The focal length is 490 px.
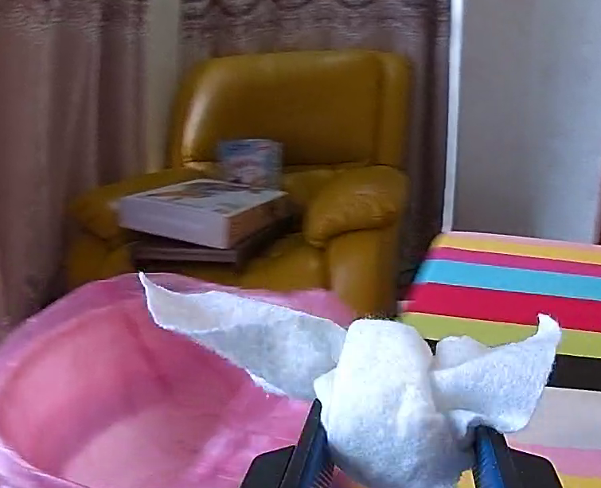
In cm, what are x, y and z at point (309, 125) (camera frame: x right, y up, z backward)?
(1.9, 38.9, -158.7)

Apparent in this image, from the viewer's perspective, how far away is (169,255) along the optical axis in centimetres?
109.7

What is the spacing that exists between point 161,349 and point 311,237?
2.461 feet

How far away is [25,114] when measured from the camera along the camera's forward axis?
3.613 ft

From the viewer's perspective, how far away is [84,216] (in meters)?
1.21

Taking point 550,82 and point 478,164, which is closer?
point 550,82

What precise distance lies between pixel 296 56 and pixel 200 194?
72.1 cm

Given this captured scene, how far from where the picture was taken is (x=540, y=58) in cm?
135.1

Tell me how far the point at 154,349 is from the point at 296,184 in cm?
115.2

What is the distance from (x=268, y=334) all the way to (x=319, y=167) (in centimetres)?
151.8

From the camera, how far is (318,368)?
0.11 m

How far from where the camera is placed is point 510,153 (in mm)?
1550

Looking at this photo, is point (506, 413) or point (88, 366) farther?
point (88, 366)

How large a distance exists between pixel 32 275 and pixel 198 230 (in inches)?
21.33

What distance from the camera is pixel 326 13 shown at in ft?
5.83

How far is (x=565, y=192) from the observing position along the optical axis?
43.58 inches

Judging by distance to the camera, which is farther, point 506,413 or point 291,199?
point 291,199

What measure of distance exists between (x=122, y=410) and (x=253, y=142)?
1146 millimetres

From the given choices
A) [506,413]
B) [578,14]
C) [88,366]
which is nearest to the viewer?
[506,413]

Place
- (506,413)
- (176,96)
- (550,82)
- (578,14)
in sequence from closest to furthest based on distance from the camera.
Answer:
(506,413) → (578,14) → (550,82) → (176,96)

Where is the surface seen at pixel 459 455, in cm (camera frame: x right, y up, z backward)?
(3.1, -4.2, -8.7)

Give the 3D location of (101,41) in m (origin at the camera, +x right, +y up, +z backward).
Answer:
(-0.648, 0.632, -1.362)

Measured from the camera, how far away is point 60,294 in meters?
1.28
